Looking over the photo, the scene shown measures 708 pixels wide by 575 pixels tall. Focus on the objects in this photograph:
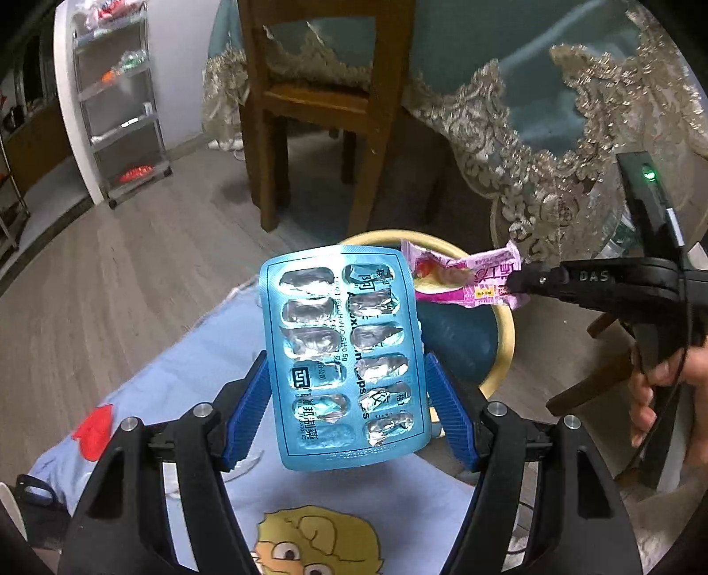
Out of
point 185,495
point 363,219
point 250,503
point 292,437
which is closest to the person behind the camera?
point 185,495

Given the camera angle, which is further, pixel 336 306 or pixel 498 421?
pixel 336 306

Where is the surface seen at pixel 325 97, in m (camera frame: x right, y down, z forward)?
(-0.045, -0.337, 0.392)

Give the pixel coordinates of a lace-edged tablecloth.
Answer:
(553, 133)

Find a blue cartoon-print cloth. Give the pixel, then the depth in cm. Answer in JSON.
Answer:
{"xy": [186, 385], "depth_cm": 24.4}

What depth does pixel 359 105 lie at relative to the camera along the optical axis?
36.7cm

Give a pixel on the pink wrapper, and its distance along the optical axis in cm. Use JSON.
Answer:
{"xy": [460, 277], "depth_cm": 21.8}

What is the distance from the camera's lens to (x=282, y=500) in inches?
7.36

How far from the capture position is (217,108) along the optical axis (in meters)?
0.515

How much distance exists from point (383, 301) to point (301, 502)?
0.209 meters

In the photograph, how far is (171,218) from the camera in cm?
77.2

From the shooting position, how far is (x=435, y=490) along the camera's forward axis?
19.8 cm

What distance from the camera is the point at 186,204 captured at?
0.822m

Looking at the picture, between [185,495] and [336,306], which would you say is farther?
[336,306]

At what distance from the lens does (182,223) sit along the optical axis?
76.1 centimetres

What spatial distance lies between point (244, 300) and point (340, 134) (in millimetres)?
1245

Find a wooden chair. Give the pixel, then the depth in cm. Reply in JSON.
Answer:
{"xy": [319, 102], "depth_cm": 39.4}

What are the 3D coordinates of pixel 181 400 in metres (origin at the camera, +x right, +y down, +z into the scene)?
(-0.181, 0.119, 0.232)

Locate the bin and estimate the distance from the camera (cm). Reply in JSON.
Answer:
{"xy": [502, 350], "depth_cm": 27.5}

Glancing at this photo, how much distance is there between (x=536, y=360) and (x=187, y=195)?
1.252 m

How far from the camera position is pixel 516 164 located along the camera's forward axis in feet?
0.866

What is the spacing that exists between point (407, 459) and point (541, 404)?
479mm
